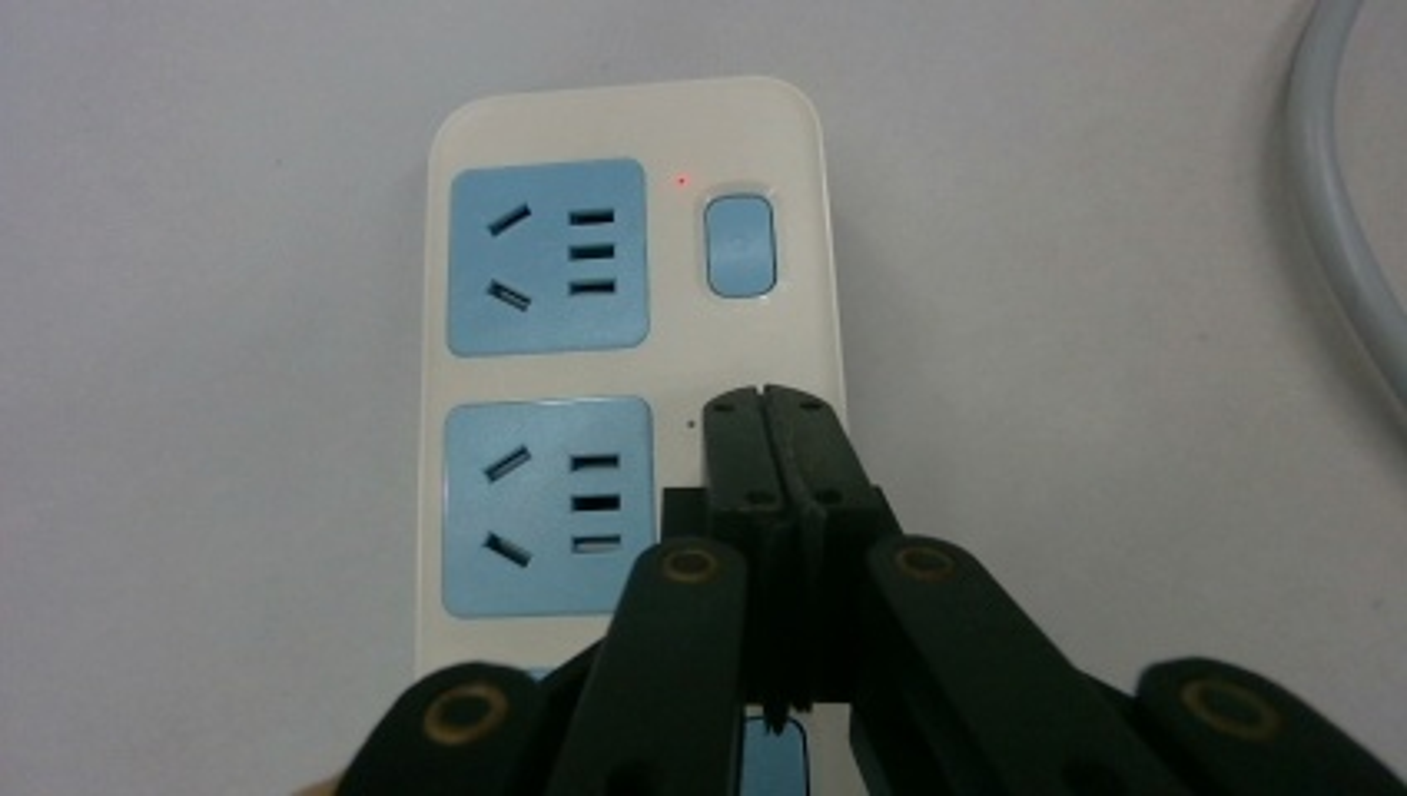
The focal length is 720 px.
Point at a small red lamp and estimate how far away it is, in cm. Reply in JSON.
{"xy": [678, 180], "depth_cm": 12.4}
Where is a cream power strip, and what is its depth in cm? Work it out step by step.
Position in the image: (642, 137)
Opposite edges: (423, 374), (837, 374)
Span in pixels = 837 − 423 = 414 px
True span ≈ 6.9 cm
Depth = focal length × true span / span in pixels = 720 × 6.9 / 414 = 12.0 cm
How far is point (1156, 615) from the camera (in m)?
0.133
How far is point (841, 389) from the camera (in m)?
0.117
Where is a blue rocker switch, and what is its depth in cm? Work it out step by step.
Position in the image: (741, 250)
Opposite edges: (708, 245), (774, 245)
Span in pixels = 774 − 708 = 66 px
True span ≈ 1.1 cm
Depth = focal length × true span / span in pixels = 720 × 1.1 / 66 = 12.0 cm
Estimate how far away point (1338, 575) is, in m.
0.132
